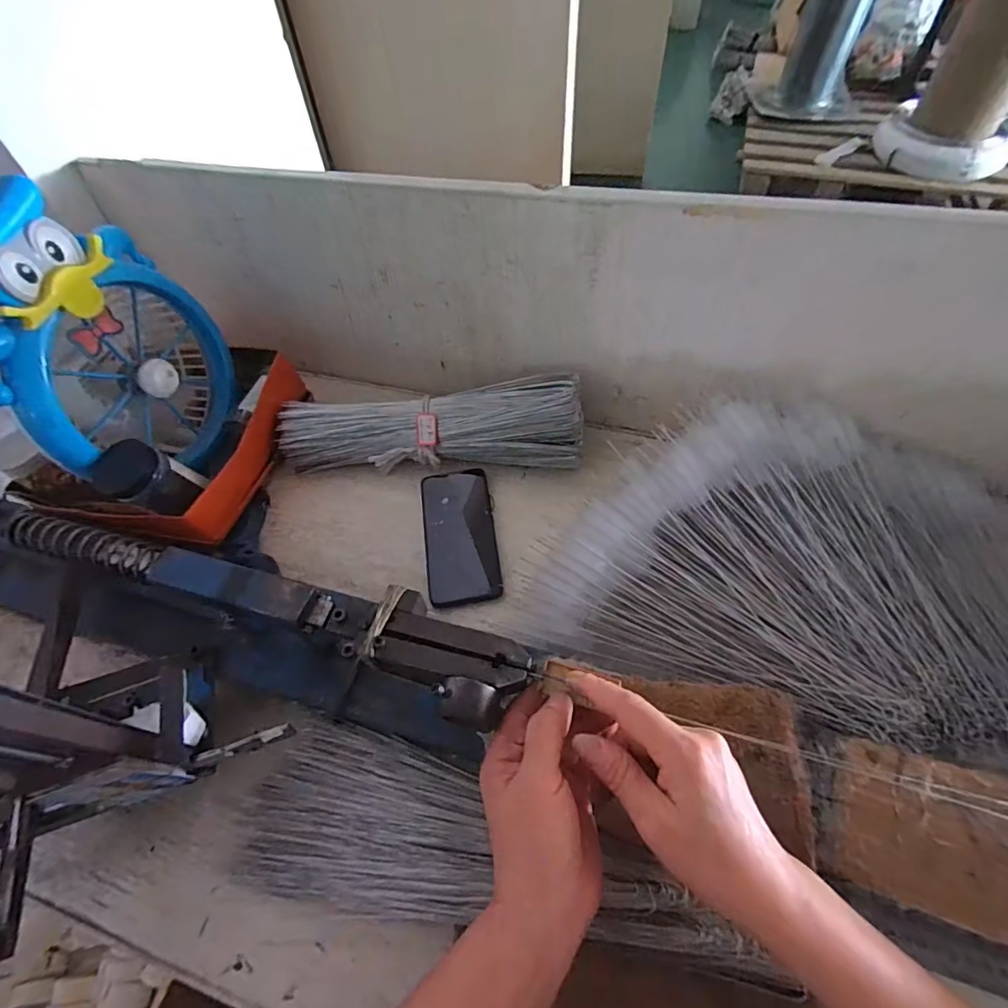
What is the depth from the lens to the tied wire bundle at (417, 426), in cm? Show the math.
Edges: (276, 426), (582, 422)
Actual span parallel to the image plane ≈ 36.0 cm
Apparent span = √((582 - 276)² + (426 - 422)²) = 306 px
Focal length ≈ 510 px
Depth = focal length × actual span / apparent span = 510 × 36.0 / 306 = 60.0 cm
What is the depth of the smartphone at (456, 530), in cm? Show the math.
Edges: (449, 473), (468, 605)
Actual span parallel to the image plane ≈ 14.9 cm
Apparent span = √((468 - 449)² + (605 - 473)²) = 133 px
Depth = focal length × actual span / apparent span = 510 × 14.9 / 133 = 57.1 cm
